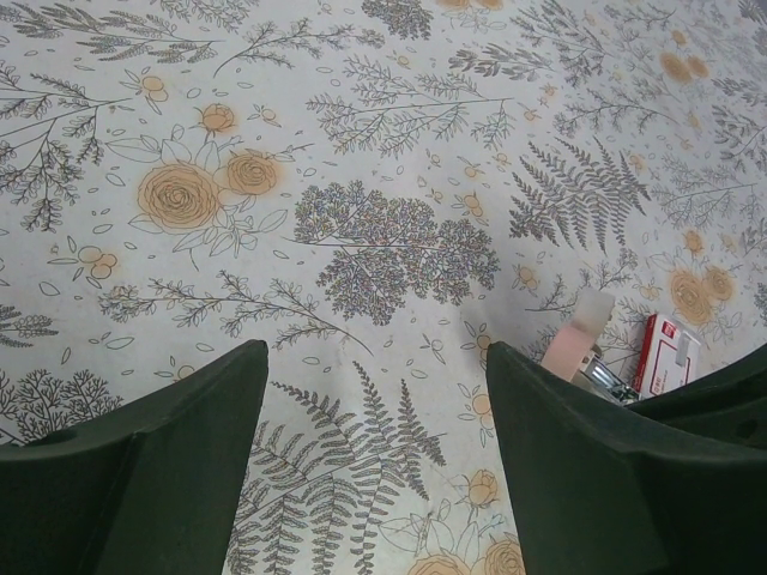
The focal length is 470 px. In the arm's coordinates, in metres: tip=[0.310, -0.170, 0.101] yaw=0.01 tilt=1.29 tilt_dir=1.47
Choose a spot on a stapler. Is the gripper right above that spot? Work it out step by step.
Stapler: at (607, 379)
Going straight down, the gripper lands at: (309, 398)
Gap right in the picture ≈ 0.178 m
Gap up in the picture ≈ 0.020 m
Picture right, in the arm's axes = (cos(yaw), sin(yaw)) = (cos(0.01), sin(0.01)) = (1.000, 0.010)
Picture up, in the arm's axes = (-sin(yaw), cos(yaw)) = (-0.010, 1.000)
Move = gap right × picture right + gap up × picture up = 0.178 × (1.000, 0.010) + 0.020 × (-0.010, 1.000) = (0.178, 0.022) m
New position = tip + move = (0.310, -0.170) + (0.178, 0.022) = (0.488, -0.148) m
Distance to move = √(0.178² + 0.022²) = 0.179 m
Lined up (within 0.02 m)? 0.179 ≥ 0.02, so no
